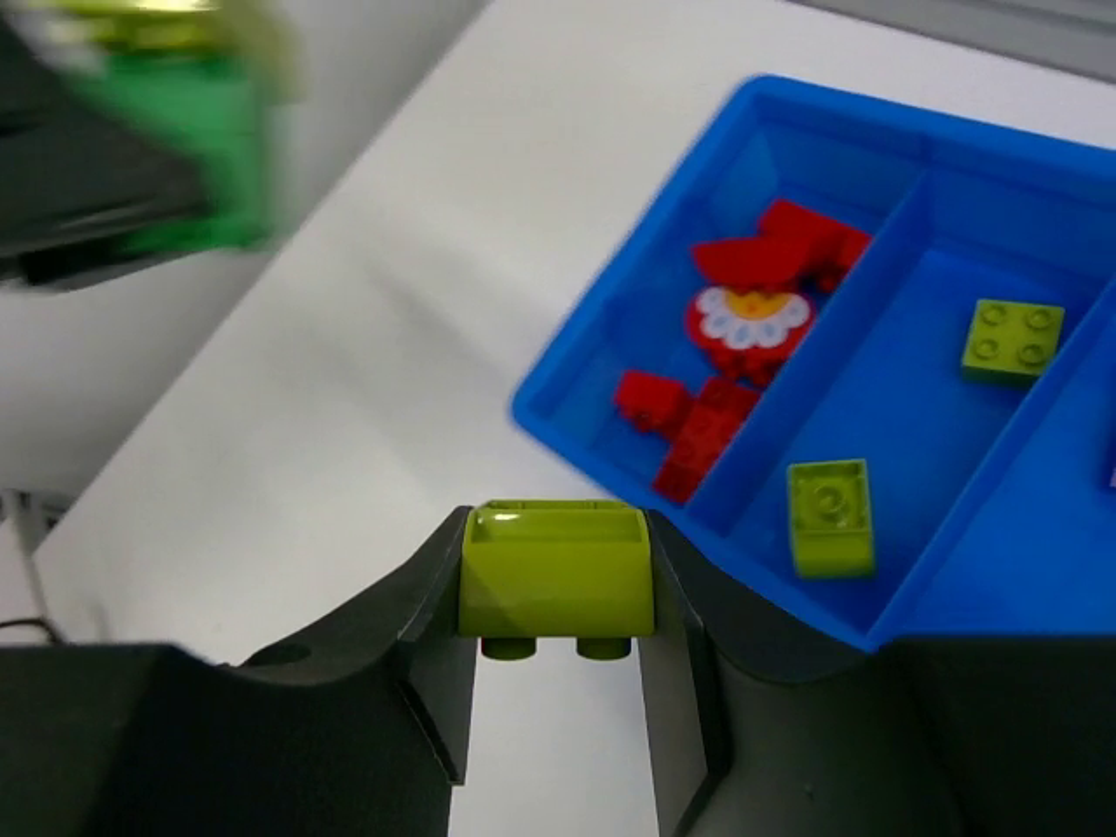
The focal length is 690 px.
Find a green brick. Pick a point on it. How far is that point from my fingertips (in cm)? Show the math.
Where the fingertips would meet: at (557, 526), depth ≈ 14.9 cm
Green brick: at (830, 506), depth ≈ 29.2 cm
Ahead = object depth - fingertip depth = 29.2 - 14.9 = 14.3 cm
Right of the fingertips ≈ 11.4 cm
Down from the fingertips ≈ 1.2 cm
Distance = sqrt(ahead^2 + right^2 + down^2) = sqrt(14.3^2 + 11.4^2 + 1.2^2) = 18.3 cm
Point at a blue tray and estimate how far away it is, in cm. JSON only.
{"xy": [994, 506], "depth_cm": 28.0}
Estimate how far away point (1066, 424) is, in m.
0.278
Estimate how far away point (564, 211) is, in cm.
45.6
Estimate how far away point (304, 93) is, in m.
0.618
